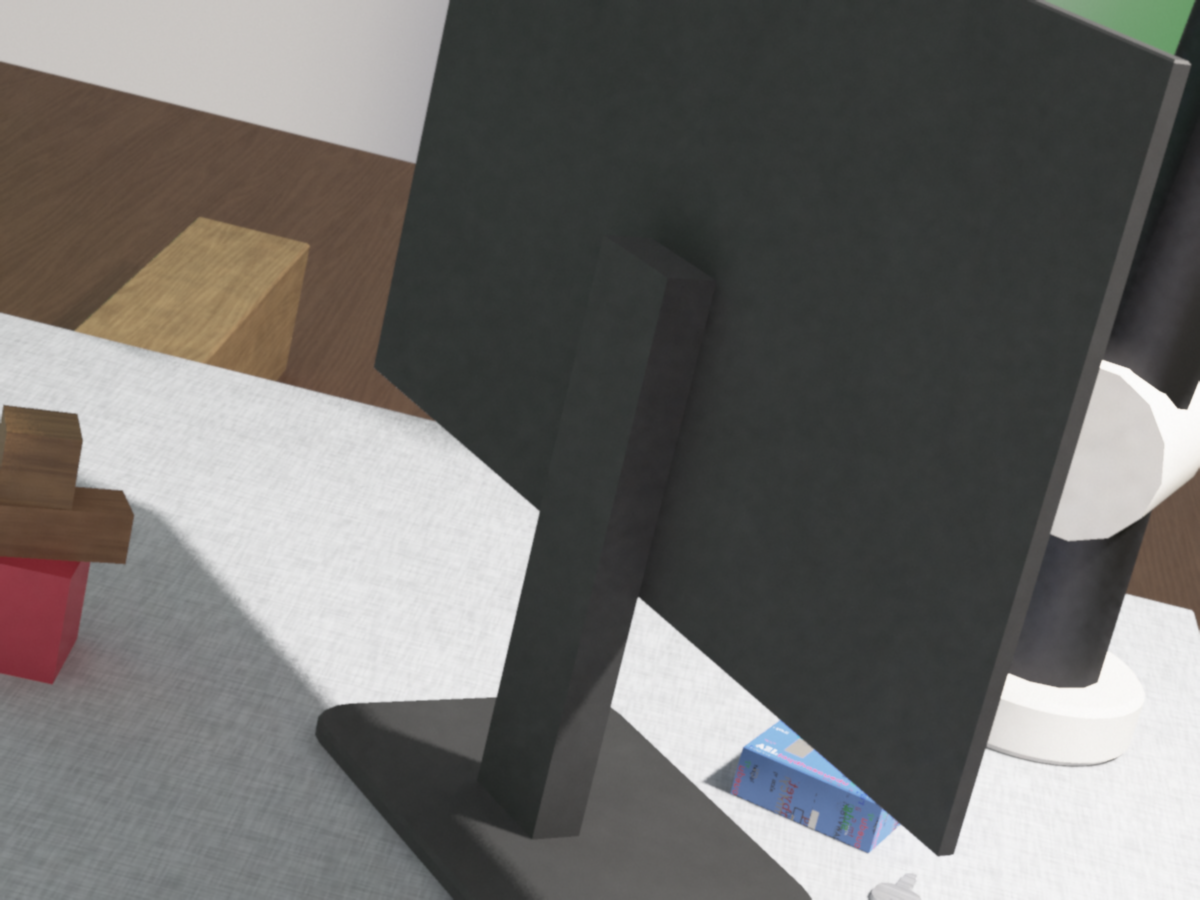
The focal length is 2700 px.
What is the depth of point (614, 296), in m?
1.167
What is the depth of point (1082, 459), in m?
1.408
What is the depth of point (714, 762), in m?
1.363
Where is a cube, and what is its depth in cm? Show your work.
Location: (39, 456)
Edge pixels: (33, 505), (44, 410)
Size in the image = √((44 - 33)² + (505 - 410)²) = 96 px
True size ≈ 4.7 cm
Distance from the camera = focal length × true size / size in the image = 2700 × 4.7 / 96 = 132.2 cm
